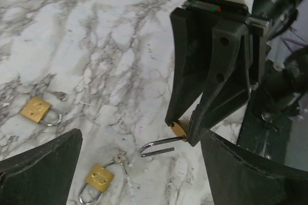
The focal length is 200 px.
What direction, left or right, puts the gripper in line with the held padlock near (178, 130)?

Right, that's it.

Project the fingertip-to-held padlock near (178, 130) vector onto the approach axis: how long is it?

4.4 cm more.

